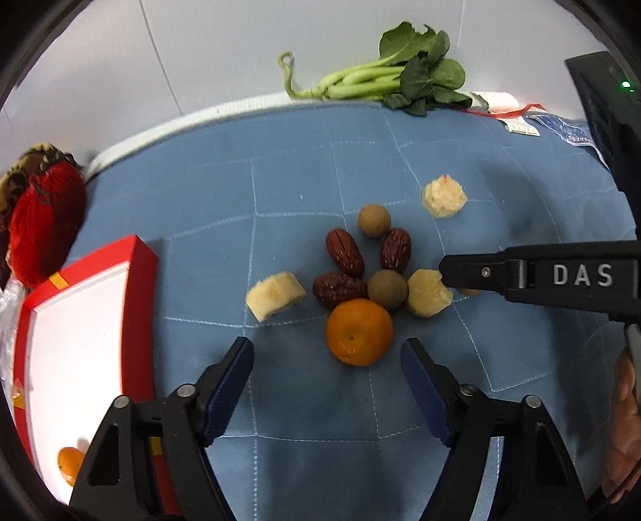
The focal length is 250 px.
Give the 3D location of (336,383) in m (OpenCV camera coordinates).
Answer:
(0.005, 0.056, 0.119)

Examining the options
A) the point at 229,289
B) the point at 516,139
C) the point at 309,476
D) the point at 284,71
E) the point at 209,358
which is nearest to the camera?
the point at 309,476

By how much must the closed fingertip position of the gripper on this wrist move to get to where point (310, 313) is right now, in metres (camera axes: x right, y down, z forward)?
(-0.009, -0.013, 0.005)

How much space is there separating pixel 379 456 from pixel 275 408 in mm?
59

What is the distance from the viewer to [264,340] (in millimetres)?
129

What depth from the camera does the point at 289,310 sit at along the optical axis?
0.136 m

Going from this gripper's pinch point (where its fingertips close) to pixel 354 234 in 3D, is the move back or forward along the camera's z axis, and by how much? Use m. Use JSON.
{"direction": "forward", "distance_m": 0.025}

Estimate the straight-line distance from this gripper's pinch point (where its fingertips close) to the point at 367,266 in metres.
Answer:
0.050

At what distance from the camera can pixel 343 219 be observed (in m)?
0.160

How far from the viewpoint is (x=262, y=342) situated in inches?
5.05

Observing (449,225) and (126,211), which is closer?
(449,225)

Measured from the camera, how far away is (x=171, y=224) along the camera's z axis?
0.548 ft

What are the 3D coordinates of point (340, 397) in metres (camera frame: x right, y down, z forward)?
(0.007, 0.063, 0.115)

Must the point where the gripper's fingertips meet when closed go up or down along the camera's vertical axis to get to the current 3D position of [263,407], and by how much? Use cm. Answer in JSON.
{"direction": "down", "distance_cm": 3.4}

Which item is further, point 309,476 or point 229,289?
point 229,289

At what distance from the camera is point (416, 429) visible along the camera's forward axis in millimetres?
102

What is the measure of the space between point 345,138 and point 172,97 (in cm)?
26.0

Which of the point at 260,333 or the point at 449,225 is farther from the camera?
the point at 449,225

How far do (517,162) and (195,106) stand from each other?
40.7 cm

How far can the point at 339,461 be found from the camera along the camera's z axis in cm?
9.6

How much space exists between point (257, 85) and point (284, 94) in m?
0.041

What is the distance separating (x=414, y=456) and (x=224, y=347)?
0.118 metres

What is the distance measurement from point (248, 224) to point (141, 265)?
8.3 centimetres

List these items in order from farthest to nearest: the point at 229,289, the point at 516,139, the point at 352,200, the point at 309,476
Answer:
1. the point at 516,139
2. the point at 352,200
3. the point at 229,289
4. the point at 309,476

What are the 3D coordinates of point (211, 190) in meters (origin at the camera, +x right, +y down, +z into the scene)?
(-0.094, -0.070, 0.178)

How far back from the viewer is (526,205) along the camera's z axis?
0.157m

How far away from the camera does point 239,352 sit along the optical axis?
96mm
